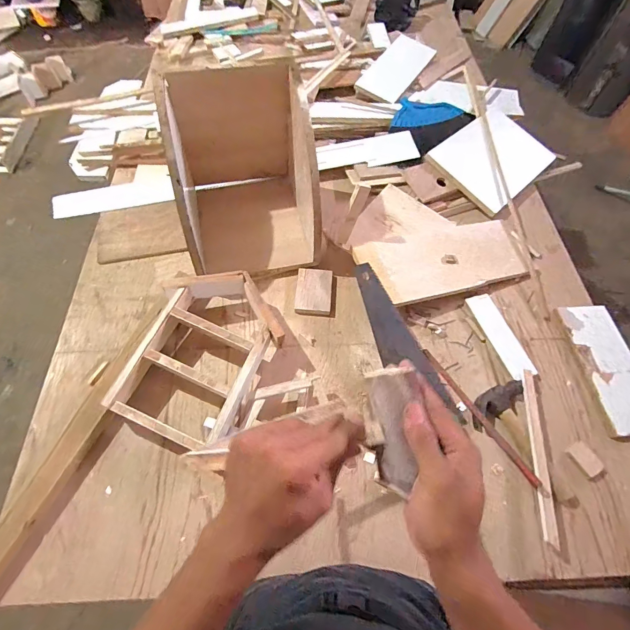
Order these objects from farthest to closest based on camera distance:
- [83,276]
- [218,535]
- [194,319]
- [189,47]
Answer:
1. [189,47]
2. [83,276]
3. [194,319]
4. [218,535]

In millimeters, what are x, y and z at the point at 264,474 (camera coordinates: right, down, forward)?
(-40, 125, 289)

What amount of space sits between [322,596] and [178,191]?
0.685 meters

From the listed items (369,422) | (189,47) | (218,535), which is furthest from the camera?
(189,47)

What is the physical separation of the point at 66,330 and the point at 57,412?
18.5 cm

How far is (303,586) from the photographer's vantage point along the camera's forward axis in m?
0.458

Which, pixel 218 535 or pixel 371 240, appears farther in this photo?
pixel 371 240

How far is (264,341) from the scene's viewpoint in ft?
2.341

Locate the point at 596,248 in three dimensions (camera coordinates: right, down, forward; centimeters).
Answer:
(149.2, -35.4, 195.7)

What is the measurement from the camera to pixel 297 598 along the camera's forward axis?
1.451ft

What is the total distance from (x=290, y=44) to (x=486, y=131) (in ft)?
2.688

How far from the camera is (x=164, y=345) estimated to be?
77.4cm

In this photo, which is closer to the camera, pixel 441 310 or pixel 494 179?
pixel 441 310

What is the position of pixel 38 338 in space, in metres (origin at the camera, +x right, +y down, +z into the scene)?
(-1.292, 0.111, 1.701)

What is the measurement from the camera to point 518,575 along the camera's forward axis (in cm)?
61.1

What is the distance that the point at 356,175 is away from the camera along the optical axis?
1043 millimetres

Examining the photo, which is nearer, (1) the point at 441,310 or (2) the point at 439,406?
(2) the point at 439,406

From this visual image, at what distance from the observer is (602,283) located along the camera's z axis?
1.848 meters

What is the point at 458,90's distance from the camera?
1.232 metres

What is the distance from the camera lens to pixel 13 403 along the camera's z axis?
157.0 centimetres

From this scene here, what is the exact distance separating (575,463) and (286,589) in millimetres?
563

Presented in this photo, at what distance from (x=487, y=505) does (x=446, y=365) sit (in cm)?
26.7

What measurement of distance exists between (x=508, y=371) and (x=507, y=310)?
161mm
